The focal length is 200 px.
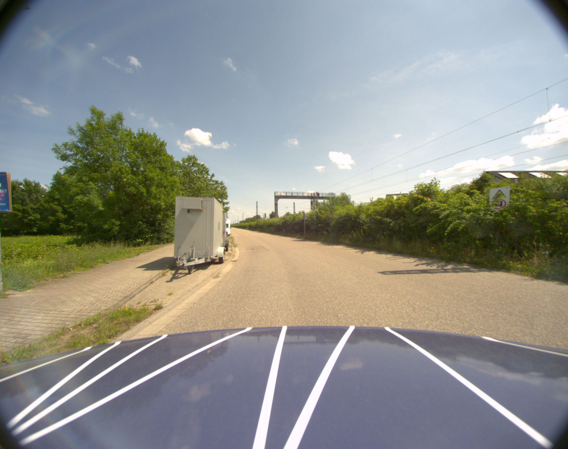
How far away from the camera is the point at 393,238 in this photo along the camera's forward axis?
1030 cm

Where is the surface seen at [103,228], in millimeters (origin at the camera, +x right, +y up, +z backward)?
(-11408, -98, -12510)

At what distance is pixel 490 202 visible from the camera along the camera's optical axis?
6933mm

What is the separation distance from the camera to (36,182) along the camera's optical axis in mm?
32537

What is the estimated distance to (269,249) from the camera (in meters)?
13.9

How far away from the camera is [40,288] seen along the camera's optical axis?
5.30 meters

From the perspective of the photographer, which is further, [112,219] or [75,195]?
[112,219]

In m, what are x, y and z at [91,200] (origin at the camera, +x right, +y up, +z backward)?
(-11.29, 1.51, -11.65)

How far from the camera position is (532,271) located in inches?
206

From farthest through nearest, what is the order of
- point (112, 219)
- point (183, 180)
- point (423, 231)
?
point (183, 180) → point (112, 219) → point (423, 231)

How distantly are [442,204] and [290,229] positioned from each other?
20615 millimetres

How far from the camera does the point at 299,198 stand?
49030 millimetres

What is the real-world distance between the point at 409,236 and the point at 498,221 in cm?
321

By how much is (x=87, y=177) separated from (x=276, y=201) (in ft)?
120

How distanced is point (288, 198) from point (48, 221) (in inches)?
1586

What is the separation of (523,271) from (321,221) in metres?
13.7

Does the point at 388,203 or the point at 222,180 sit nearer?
the point at 388,203

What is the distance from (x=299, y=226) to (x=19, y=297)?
22.1m

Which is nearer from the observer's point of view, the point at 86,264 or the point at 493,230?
the point at 493,230

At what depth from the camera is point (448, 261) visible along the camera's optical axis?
280 inches

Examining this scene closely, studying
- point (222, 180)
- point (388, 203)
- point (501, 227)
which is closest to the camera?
point (501, 227)

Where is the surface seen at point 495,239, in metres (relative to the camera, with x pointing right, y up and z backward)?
(7.39, -0.44, -7.02)

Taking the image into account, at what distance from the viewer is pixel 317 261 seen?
29.8 feet
